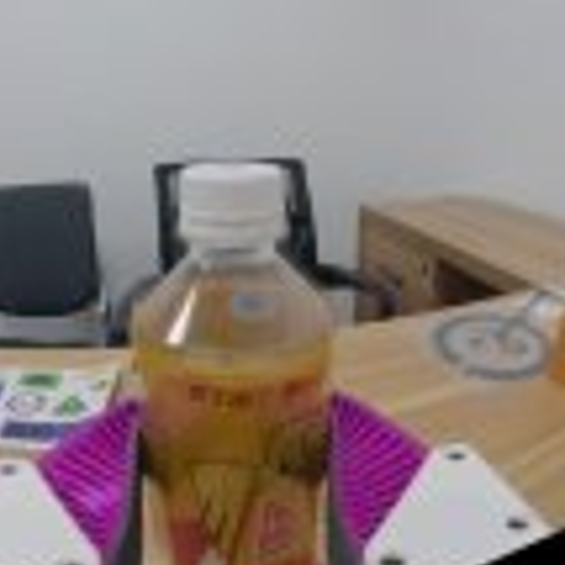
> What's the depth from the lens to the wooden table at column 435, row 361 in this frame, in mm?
approx. 463 millimeters
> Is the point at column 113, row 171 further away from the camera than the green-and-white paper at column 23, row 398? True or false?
true
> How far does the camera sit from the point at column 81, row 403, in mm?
approx. 381 millimeters
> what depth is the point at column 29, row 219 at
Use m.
approx. 1.193 meters
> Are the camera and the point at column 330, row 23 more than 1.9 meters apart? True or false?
false
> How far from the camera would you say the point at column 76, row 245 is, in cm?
approx. 122.8 centimeters
